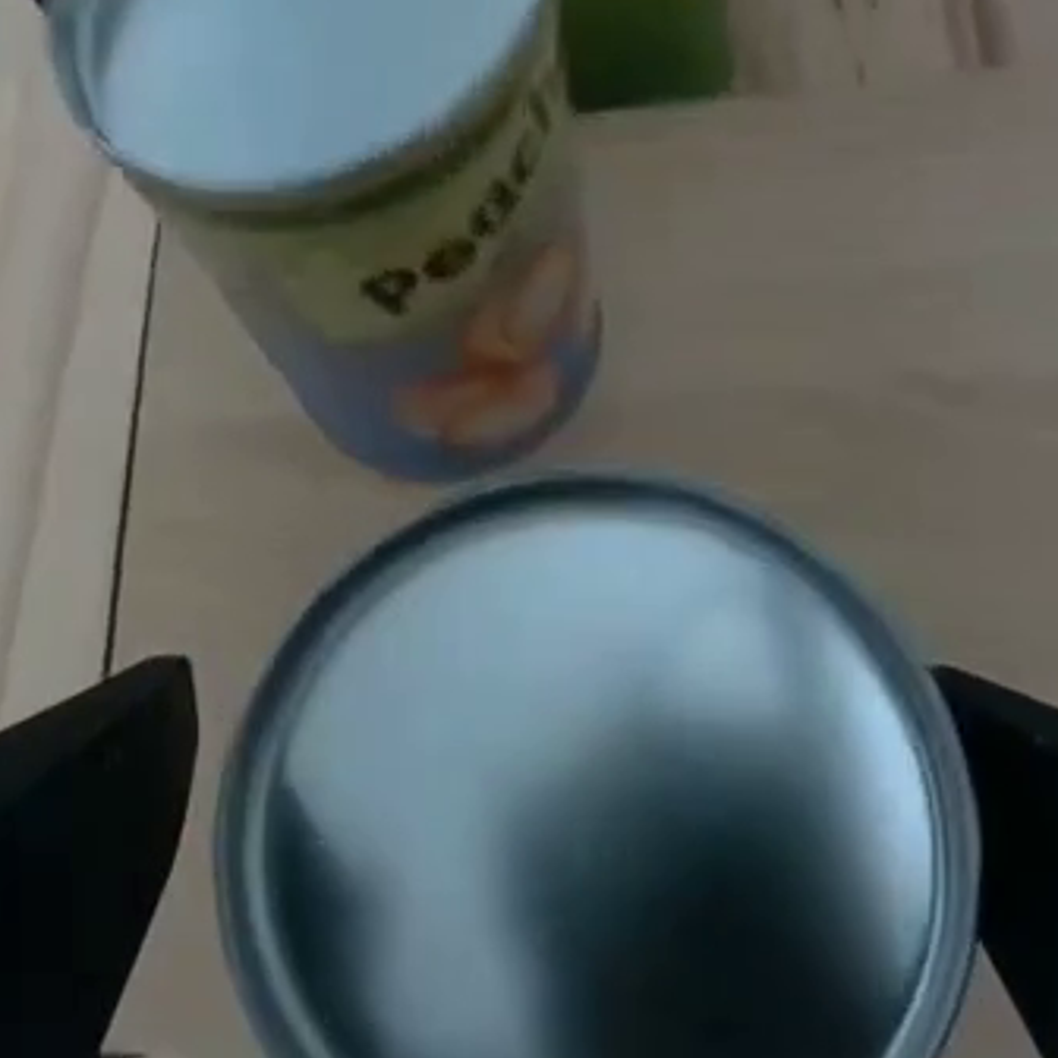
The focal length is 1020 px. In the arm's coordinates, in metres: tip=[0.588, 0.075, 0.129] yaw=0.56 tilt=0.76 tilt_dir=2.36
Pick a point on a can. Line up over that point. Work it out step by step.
Can: at (596, 826)
Going straight down, the gripper lands at: (577, 721)
Gap right in the image ~ 0.003 m
Gap up in the image ~ -0.012 m
Image right, in the arm's axes = (cos(yaw), sin(yaw)) = (cos(0.56), sin(0.56)) = (0.847, 0.531)
Image up, in the arm's axes = (-sin(yaw), cos(yaw)) = (-0.531, 0.847)
Move = gap right * image right + gap up * image up = 0.003 * (0.847, 0.531) + (-0.012) * (-0.531, 0.847) = (0.009, -0.009) m
Target = tip + move = (0.588, 0.075) + (0.009, -0.009) = (0.597, 0.066) m
Distance to move = sqrt(0.009**2 + (-0.009)**2) = 0.013 m
Lined up already (within 0.02 m)? 0.013 < 0.02, so yes
